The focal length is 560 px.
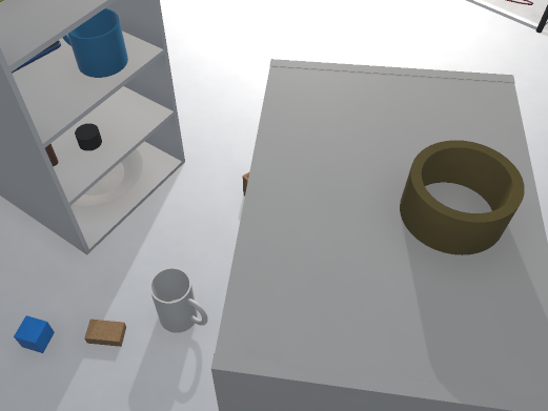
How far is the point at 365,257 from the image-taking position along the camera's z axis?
500mm

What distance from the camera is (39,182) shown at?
977mm

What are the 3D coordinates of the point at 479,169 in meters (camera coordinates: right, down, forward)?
(0.189, -0.033, 0.531)

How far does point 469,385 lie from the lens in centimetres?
42.9

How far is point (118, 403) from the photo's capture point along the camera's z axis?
918 millimetres

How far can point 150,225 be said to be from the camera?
3.792ft

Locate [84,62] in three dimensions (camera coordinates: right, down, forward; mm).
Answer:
(-328, -248, 953)

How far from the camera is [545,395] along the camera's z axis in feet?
1.396

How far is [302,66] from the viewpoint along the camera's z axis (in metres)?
0.667

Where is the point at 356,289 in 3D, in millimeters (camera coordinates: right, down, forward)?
(70, 72, 479)

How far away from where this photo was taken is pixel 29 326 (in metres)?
0.955

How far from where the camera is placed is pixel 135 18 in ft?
3.326

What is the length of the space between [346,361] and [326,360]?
16mm
